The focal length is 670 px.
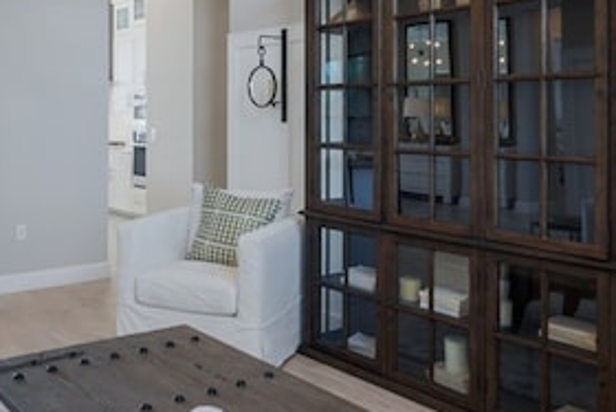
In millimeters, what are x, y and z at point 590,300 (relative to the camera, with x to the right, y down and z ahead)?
(974, 321, 2776)

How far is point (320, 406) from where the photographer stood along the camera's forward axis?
6.90 ft

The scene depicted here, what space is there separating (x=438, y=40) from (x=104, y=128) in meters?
2.81

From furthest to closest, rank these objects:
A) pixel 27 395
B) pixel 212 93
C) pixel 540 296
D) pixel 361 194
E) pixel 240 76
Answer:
pixel 212 93 → pixel 240 76 → pixel 361 194 → pixel 540 296 → pixel 27 395

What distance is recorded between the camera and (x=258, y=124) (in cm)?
438

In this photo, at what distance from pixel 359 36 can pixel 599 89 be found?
1.13 metres

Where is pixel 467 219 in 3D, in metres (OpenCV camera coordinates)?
(0.63, 0.04, 3.06)

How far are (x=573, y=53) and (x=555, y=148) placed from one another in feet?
1.18

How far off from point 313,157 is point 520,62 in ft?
3.71

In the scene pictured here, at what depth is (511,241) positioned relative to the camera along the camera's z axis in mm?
2933

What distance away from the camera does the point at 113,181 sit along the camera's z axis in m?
8.27

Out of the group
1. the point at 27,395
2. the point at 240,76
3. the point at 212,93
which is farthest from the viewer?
the point at 212,93

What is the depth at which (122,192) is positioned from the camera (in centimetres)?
808

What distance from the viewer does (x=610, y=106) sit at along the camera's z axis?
264 cm

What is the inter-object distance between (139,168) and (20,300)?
11.7ft

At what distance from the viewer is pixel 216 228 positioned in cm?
371

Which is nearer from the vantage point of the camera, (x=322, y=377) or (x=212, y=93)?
(x=322, y=377)

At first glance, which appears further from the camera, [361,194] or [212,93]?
[212,93]

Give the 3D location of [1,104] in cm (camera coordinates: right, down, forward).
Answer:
(-215, -70, 434)

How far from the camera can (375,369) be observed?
345cm

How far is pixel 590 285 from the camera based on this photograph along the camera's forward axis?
9.07 feet

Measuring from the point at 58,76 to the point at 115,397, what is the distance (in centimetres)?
328
